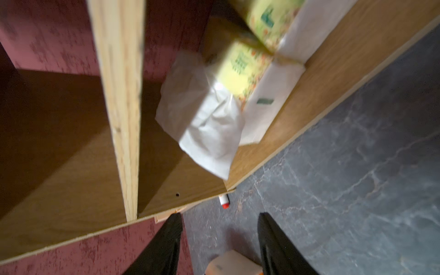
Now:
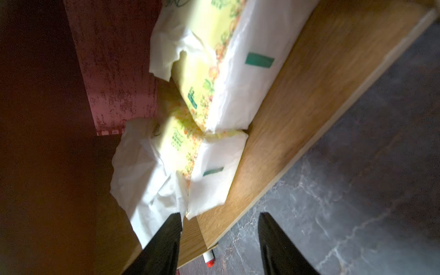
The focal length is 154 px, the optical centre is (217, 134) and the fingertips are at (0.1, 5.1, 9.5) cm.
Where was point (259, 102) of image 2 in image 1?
[328, 33]
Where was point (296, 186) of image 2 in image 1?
[341, 122]
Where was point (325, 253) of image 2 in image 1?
[359, 177]
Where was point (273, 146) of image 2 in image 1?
[332, 78]
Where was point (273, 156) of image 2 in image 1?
[329, 88]
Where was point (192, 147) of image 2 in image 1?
[258, 68]
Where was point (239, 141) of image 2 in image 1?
[297, 73]
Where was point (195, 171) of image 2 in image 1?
[253, 96]
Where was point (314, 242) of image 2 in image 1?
[350, 168]
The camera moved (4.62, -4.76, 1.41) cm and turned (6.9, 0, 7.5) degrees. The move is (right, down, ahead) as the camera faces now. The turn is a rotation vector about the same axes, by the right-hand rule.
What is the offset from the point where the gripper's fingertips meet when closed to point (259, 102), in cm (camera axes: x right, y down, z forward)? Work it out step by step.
Match in image 1: (328, 33)
Lens distortion: small
Corrected for the turn = (328, 33) rotated by (-6.9, 0, -7.5) degrees = (308, 45)
Shift in y = 45 - 102 = -57 px
Pixels from centre = 45 - 134 = -89 px
Depth = (focal length * move down - pixels from centre * move ahead) / shift = (154 * (-4.76) - (-89) * 1.41) / (-57) = (-733.04 - (-125.49)) / (-57) = -607.55 / (-57) = 10.7 cm
Right of the camera = (x - centre x) * depth / focal length = (259 - 217) * 10.7 / 154 = 2.9 cm
Down from the camera = (y - centre y) * depth / focal length = (102 - 134) * 10.7 / 154 = -2.2 cm
From the fingertips = (right, down, depth) - fingertips = (2.9, -2.2, 10.7) - (0.1, 5.1, 9.5) = (2.8, -7.3, 1.2) cm
Between the fingers? no
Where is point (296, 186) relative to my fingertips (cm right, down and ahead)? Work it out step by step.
Match in image 1: (341, 122)
Lens distortion: small
Corrected for the turn = (341, 122) rotated by (-6.9, 0, -7.5) degrees = (339, 125)
Shift in y = 125 - 186 = -61 px
Pixels from centre = 125 - 134 = -9 px
Depth = (focal length * move down - pixels from centre * move ahead) / shift = (154 * (-4.76) - (-9) * 1.41) / (-61) = (-733.04 - (-12.69)) / (-61) = -720.35 / (-61) = 11.8 cm
Right of the camera ~ 6.1 cm
Down from the camera ~ 3.7 cm
From the fingertips = (right, down, depth) - fingertips = (6.1, 3.7, 11.8) - (0.1, 5.1, 9.5) = (6.0, -1.4, 2.3) cm
Between the fingers? no
